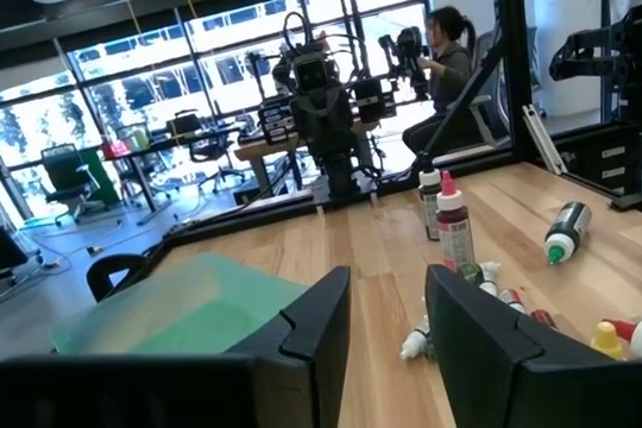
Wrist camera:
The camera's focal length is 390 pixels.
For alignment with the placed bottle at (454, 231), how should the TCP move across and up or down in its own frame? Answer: Move the gripper 9.5cm to the right and 10.0cm down.
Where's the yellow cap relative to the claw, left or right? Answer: For the yellow cap, it's right.
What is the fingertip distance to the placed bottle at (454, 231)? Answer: 32.0cm.
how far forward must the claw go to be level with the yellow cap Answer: The yellow cap is 3.6cm ahead.
